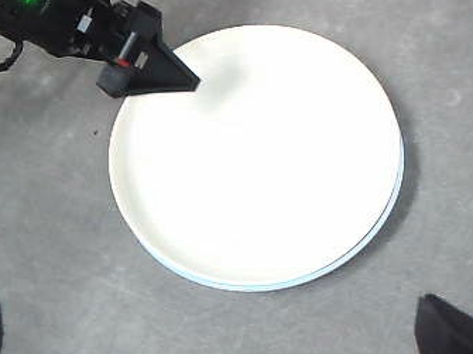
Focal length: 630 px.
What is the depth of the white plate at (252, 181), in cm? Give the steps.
Real size ≈ 20.2 cm
Edge pixels: (157, 258), (359, 61)
Apparent size = √((359 − 157)² + (258 − 61)²) = 282 px
Depth = focal length × real size ÷ apparent size = 630 × 20.2 ÷ 282 = 45.1 cm
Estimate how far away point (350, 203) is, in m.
0.43
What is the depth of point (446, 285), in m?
0.40
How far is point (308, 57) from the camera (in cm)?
48.7
